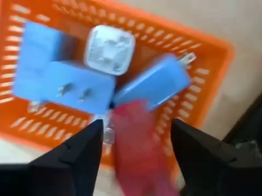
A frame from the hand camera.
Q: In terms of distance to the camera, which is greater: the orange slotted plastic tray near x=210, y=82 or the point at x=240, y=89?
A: point at x=240, y=89
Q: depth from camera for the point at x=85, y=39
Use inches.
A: 6.3
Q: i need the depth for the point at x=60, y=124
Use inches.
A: 5.9
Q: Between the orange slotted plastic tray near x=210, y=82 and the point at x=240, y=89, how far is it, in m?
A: 0.079
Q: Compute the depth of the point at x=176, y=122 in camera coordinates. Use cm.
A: 10.1
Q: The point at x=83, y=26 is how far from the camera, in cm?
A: 15.8
